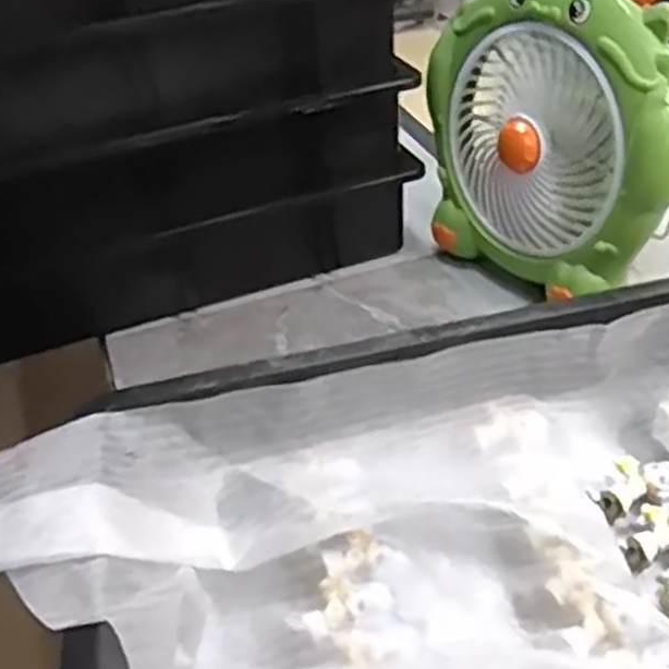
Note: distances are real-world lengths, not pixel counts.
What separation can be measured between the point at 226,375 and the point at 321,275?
10.30 inches

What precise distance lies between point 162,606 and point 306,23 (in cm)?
39.8

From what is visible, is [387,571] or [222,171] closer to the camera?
[387,571]

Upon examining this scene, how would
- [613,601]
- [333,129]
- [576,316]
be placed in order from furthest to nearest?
[333,129], [576,316], [613,601]

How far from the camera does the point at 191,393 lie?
0.514m

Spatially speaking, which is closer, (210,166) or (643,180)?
(643,180)

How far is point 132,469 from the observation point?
0.484 metres

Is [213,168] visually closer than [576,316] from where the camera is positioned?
No

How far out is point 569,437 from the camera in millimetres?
542

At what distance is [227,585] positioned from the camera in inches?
18.84

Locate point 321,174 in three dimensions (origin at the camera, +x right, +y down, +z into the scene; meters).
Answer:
(-0.010, -0.135, 0.714)

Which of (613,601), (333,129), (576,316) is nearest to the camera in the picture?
(613,601)

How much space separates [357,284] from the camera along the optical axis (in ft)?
2.488

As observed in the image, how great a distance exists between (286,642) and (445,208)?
1.394 ft

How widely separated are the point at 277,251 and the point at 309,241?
3.0 centimetres

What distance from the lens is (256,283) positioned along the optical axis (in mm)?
751

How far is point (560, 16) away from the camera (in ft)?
1.886

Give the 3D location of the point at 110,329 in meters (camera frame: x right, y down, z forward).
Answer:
(-0.193, -0.004, 0.739)

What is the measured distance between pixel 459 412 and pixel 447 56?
0.971 feet

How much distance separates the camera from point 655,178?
565mm

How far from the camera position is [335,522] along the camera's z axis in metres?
0.464

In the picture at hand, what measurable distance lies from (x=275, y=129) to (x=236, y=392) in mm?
257

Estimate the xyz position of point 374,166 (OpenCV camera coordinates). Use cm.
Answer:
(3.4, -14.3, 71.4)
